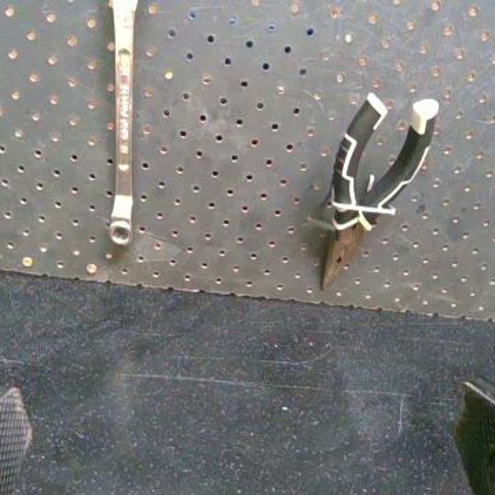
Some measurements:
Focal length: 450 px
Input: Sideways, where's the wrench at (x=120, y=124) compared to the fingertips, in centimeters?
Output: About 9.2 centimeters to the left, I think.
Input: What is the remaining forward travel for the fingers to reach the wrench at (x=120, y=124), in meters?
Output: About 0.240 meters, forward only.
